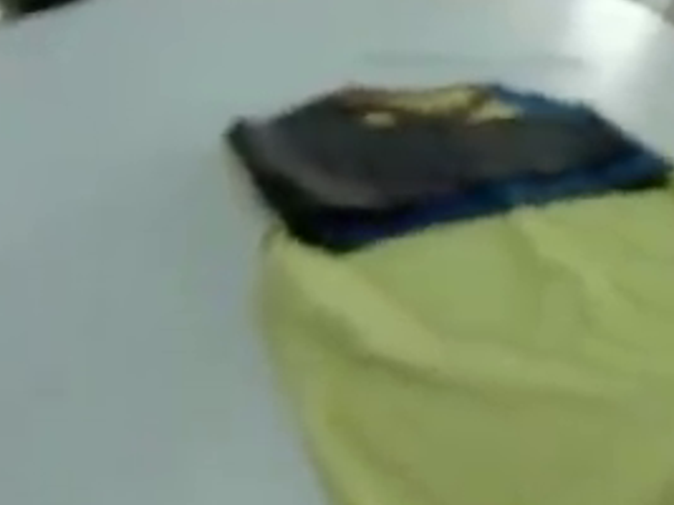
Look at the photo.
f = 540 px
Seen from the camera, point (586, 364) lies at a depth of 23 cm.
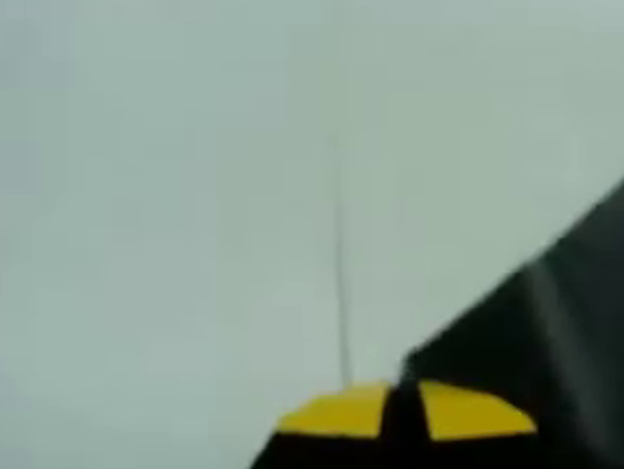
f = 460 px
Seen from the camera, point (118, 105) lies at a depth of 21 cm.
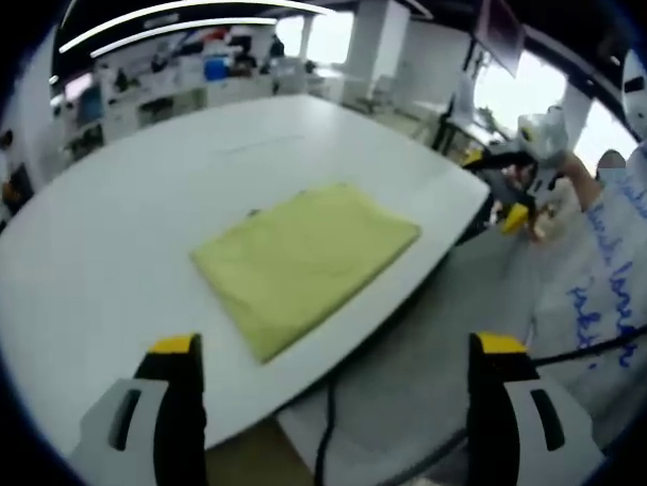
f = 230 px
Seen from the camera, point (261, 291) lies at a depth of 30 cm.
